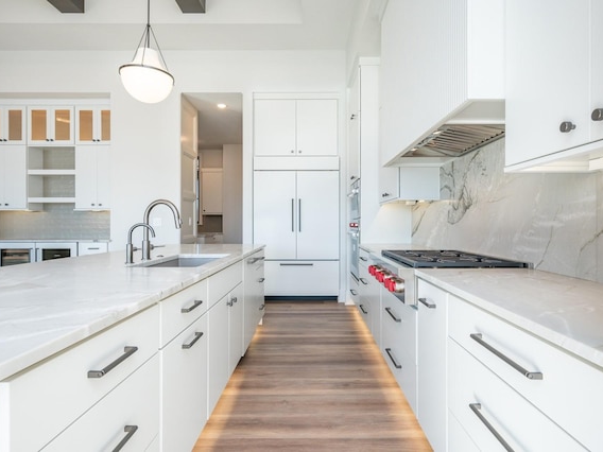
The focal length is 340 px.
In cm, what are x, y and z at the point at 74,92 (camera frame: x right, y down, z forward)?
(-293, -172, 455)

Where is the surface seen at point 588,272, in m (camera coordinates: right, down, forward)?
(1.09, 0.17, 1.27)

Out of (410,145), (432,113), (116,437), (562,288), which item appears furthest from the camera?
(410,145)

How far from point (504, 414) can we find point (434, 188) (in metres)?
2.27

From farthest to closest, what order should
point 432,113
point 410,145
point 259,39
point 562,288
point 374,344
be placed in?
point 259,39 > point 374,344 > point 410,145 > point 432,113 > point 562,288

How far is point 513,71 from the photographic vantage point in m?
1.20

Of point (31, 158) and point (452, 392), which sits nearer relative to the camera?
point (452, 392)

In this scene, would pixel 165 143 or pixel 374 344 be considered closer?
pixel 374 344

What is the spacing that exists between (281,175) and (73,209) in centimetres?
303

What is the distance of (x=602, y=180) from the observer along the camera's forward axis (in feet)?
3.98

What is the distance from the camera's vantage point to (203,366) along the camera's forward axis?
4.89 feet

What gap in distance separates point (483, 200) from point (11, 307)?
7.35ft

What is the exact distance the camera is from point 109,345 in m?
0.81

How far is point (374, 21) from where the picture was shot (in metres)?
3.04

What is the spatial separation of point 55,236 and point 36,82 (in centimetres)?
209

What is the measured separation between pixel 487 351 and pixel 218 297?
121cm

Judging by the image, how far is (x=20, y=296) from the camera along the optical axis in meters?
0.93

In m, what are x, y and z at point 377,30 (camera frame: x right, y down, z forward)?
(0.70, -1.81, 3.16)

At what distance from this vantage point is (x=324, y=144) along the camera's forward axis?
4.53 meters

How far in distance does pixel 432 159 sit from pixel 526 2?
166 centimetres

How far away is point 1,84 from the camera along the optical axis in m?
4.55

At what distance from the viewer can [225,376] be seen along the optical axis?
187 cm

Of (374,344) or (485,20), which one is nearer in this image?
(485,20)
